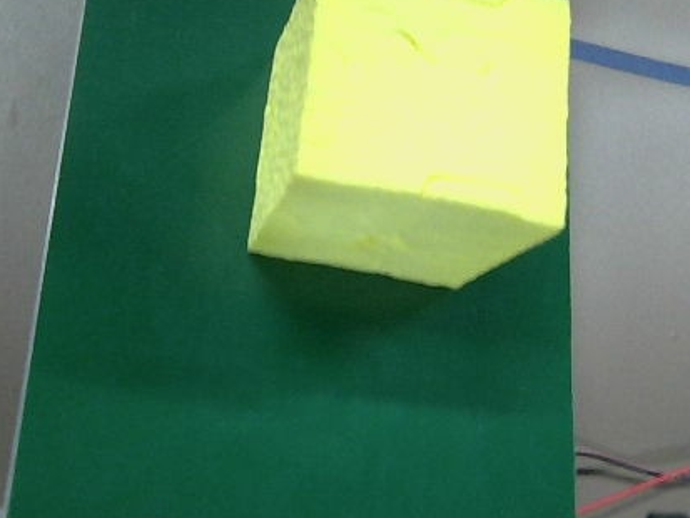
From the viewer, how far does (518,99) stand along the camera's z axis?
17.2 cm

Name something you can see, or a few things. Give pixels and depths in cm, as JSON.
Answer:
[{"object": "belt", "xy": [309, 441], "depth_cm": 20.4}, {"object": "block", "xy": [411, 109], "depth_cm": 16.5}]

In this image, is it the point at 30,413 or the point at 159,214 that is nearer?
the point at 30,413

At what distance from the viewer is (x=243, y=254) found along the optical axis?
21.1 cm

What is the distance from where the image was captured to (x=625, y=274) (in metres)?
0.33

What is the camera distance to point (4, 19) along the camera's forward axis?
0.912 ft

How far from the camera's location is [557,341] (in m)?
0.23

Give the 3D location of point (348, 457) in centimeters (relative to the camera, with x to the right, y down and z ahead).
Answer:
(0.1, 5.3, 20.6)

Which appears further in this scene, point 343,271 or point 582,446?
point 582,446

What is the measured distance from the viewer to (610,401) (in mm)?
314

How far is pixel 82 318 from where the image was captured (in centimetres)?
19.5

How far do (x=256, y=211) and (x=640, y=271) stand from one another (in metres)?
0.20

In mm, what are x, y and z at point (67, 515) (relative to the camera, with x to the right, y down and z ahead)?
(-66, 61, 184)

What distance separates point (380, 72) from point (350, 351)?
0.266 ft

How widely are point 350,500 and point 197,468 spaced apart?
0.133 ft

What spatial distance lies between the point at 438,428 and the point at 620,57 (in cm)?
22.3

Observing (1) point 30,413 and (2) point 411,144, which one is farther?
(1) point 30,413

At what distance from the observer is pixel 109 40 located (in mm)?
213
